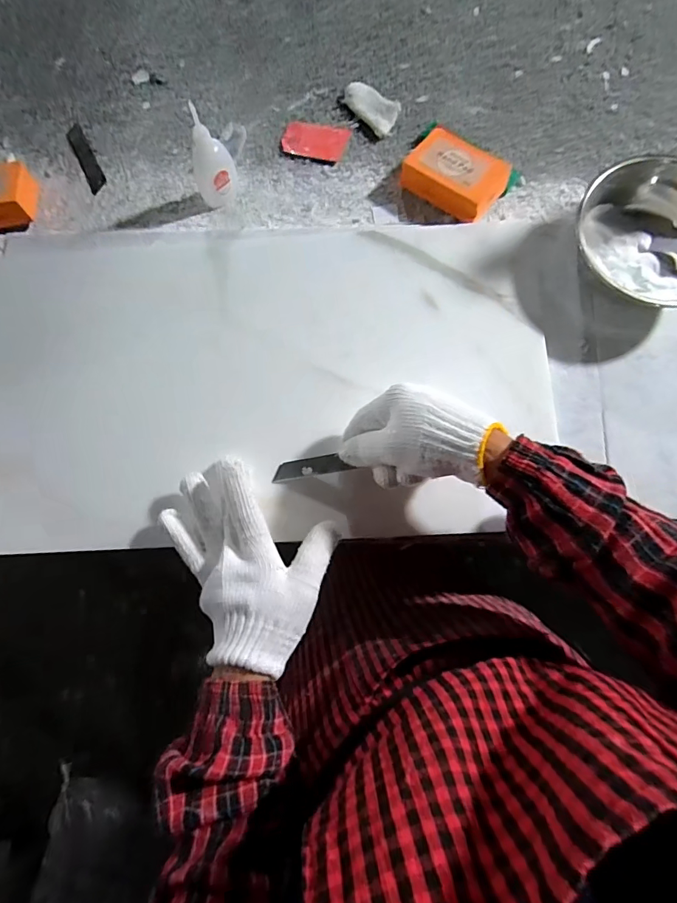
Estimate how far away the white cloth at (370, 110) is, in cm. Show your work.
Opposite edges: (342, 94), (395, 124)
Real span ≈ 6.8 cm
Span in pixels = sqrt((395 - 342)^2 + (124 - 94)^2) = 61 px
Focal length ≈ 440 px
Depth = focal length * real span / span in pixels = 440 * 6.8 / 61 = 49.0 cm
